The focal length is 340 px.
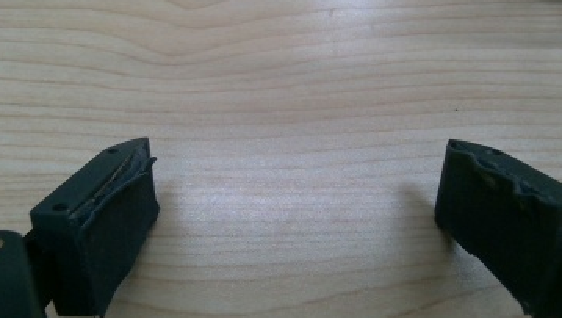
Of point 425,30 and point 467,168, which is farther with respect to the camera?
point 425,30

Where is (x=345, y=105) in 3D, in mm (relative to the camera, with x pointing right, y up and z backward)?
(22, 18, -118)

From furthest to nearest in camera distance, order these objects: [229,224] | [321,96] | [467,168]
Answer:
[321,96], [229,224], [467,168]

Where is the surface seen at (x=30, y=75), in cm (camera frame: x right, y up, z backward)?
(-9.1, 3.0, -11.7)

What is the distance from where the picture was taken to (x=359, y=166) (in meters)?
0.109

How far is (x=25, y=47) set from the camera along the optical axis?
4.83 inches

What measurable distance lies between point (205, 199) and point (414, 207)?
62mm

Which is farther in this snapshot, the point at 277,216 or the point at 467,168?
the point at 277,216

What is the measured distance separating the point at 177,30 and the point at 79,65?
0.127 feet

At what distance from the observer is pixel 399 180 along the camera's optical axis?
0.352ft

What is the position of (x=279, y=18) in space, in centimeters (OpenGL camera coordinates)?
(-0.1, 5.6, -13.4)

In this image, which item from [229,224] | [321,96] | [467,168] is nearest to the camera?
[467,168]

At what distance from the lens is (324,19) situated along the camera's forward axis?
0.441 ft

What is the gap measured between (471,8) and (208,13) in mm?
106

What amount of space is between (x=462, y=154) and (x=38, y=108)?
0.428 ft

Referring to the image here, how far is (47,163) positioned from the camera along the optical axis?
0.341 ft

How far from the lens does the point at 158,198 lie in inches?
4.00

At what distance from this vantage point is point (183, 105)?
115mm

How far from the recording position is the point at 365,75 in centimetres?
12.4

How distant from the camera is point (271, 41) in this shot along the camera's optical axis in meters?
0.129

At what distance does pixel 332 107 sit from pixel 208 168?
0.047 meters

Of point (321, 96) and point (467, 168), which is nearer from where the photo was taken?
point (467, 168)

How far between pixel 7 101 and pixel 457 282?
0.508ft
